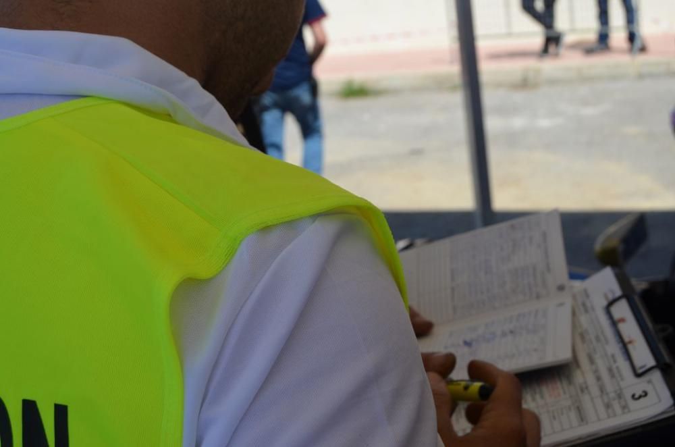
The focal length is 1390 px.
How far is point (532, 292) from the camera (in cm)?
136.3
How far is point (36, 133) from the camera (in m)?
0.867
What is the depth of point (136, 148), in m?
0.858
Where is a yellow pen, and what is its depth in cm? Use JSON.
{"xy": [469, 390], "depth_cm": 115.7}
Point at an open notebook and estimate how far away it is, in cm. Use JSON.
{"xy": [497, 294], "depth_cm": 136.9}
